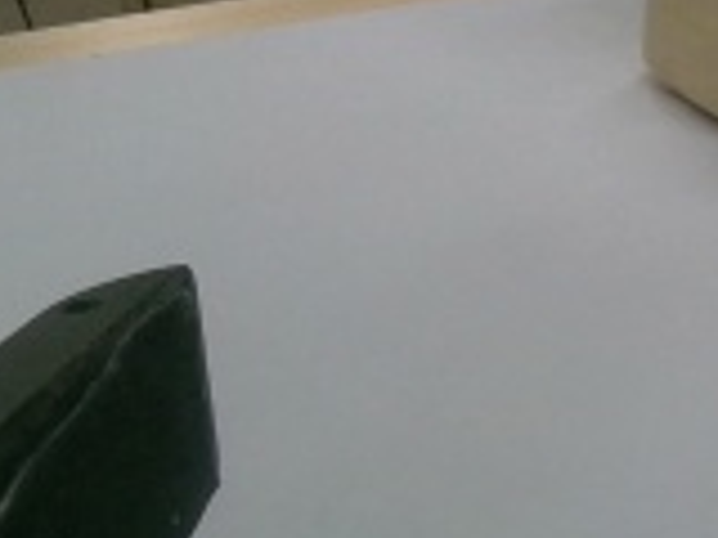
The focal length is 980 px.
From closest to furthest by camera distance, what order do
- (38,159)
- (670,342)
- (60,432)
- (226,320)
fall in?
1. (60,432)
2. (670,342)
3. (226,320)
4. (38,159)

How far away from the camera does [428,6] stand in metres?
0.476

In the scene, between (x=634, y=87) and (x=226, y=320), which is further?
(x=634, y=87)

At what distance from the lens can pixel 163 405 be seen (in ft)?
0.290

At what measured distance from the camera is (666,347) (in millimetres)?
260

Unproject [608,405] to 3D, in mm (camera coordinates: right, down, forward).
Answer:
(63, 35, 244)

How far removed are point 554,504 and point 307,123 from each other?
20.1 cm

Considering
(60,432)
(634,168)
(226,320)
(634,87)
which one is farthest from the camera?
(634,87)

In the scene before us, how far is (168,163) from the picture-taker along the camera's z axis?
0.358m

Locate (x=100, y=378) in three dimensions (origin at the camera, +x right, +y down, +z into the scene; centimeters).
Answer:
(-1.9, 0.8, 7.9)

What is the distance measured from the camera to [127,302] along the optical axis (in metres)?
0.087

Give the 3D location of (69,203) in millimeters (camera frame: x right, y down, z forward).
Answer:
(-90, -21, 338)

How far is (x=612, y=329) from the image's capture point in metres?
0.268

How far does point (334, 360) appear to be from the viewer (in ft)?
0.874

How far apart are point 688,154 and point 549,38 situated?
0.117 meters

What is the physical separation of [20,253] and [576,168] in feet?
0.589

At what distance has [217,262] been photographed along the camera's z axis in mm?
307

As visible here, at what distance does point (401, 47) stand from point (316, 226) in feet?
0.483

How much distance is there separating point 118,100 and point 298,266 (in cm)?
13.6

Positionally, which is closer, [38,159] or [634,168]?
[634,168]

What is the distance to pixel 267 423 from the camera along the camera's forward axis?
0.249 meters

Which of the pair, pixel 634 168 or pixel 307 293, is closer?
pixel 307 293

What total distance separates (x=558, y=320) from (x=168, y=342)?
0.198 meters
